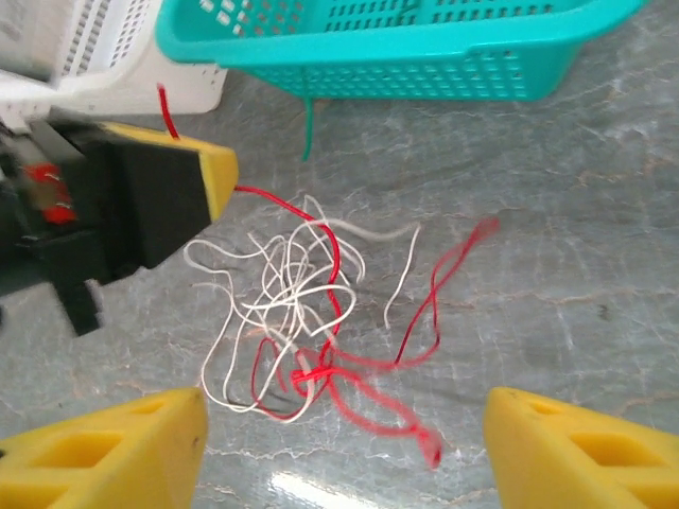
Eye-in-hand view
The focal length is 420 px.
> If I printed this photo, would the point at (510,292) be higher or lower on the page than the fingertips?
The point at (510,292) is higher in the photo.
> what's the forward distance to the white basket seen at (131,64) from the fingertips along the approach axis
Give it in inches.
Estimated 8.5 in.
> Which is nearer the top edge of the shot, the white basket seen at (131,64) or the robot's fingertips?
The white basket seen at (131,64) is nearer the top of the shot than the robot's fingertips.
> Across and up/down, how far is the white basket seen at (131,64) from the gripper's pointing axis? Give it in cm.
In the gripper's own frame, pointing the fingers straight at the white basket seen at (131,64) calls for a shift of 13.5 cm to the left and 6.5 cm up.
